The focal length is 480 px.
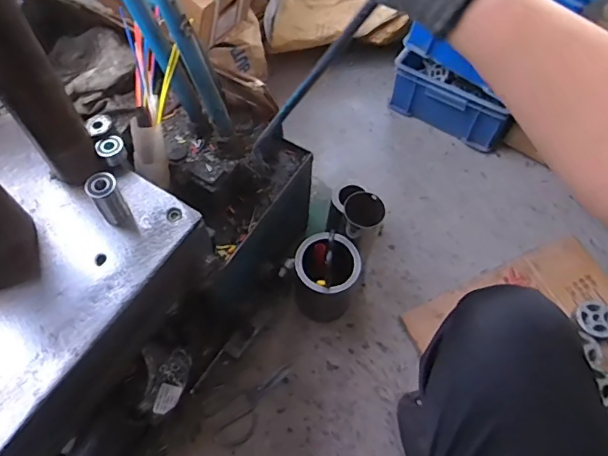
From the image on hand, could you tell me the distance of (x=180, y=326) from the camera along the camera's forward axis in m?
0.869

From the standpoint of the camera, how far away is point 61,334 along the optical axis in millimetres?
532

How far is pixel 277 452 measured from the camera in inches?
34.95

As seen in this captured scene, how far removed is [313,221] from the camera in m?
1.130

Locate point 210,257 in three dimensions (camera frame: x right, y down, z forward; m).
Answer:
(-0.131, 0.041, 0.667)

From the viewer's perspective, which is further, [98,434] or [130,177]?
[98,434]

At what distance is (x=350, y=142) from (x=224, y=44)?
0.390 metres

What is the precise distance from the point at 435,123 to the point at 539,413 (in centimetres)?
89.3

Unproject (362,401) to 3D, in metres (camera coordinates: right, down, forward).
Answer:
(0.113, 0.336, 0.939)

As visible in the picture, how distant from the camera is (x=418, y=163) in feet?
4.051

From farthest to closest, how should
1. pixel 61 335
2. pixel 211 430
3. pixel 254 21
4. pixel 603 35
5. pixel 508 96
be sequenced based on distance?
pixel 254 21
pixel 211 430
pixel 61 335
pixel 508 96
pixel 603 35

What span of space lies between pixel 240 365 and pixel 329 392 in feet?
0.598

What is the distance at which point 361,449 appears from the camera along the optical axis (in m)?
0.898

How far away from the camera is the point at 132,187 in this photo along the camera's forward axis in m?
0.629

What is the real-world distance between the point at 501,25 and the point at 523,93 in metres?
0.048

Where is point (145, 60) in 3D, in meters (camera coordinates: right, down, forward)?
(-0.218, -0.230, 0.652)

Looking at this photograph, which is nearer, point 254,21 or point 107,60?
point 107,60

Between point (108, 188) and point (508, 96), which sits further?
point (108, 188)

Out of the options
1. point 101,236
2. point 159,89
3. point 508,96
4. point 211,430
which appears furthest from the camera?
point 211,430

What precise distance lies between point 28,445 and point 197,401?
0.410 meters

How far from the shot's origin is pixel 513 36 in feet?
1.077

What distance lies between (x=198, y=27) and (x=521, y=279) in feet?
2.851

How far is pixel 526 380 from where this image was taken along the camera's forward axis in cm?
48.4
